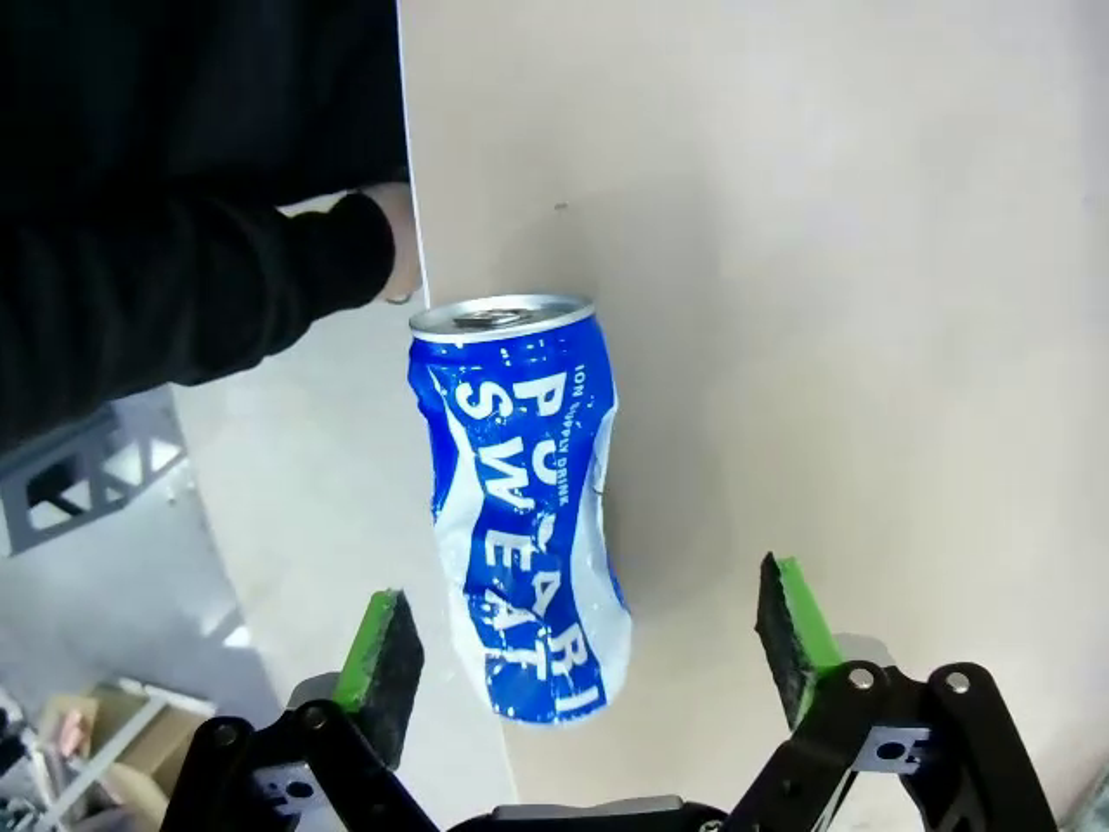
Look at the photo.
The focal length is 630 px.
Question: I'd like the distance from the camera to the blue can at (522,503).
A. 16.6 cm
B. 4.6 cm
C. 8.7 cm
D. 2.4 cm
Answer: A

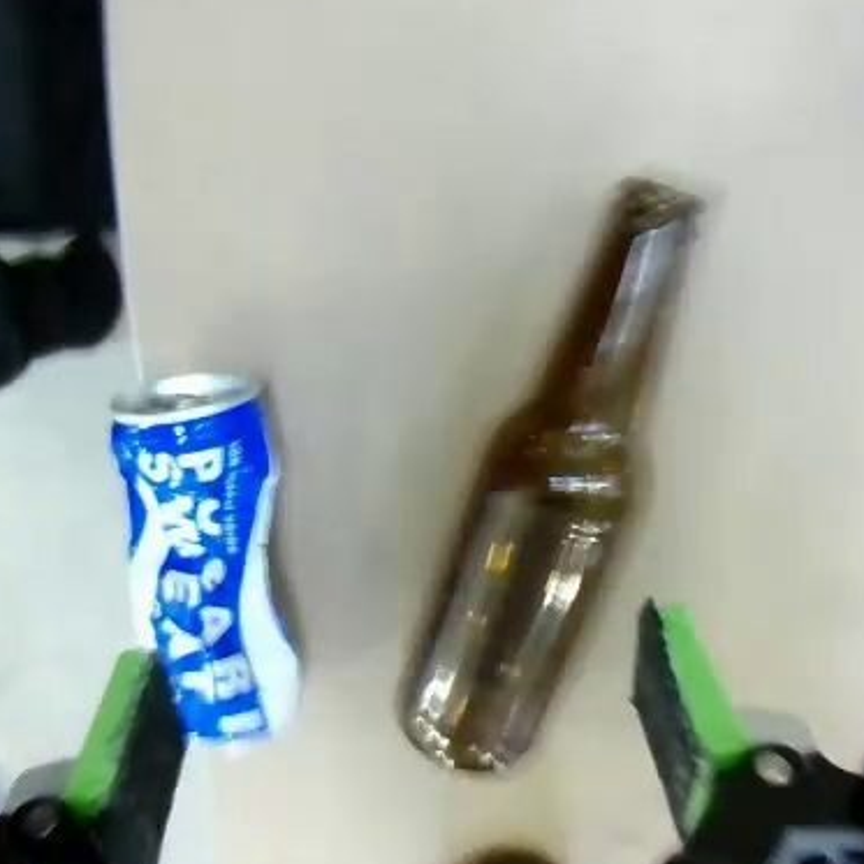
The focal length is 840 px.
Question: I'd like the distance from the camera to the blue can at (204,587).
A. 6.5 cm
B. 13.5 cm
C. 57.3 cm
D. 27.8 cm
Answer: D

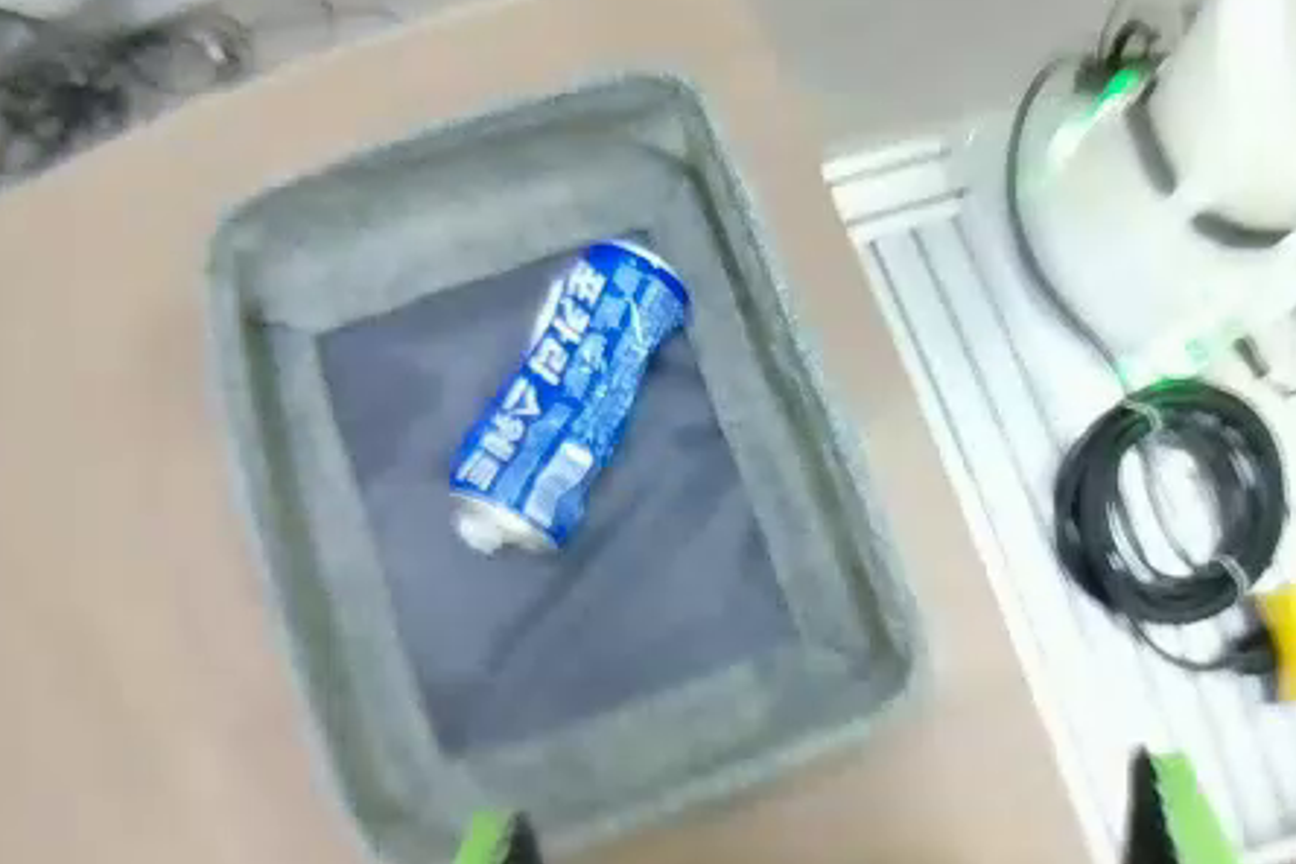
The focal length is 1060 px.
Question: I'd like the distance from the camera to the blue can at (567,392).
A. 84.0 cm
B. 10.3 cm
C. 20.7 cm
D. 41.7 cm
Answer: D

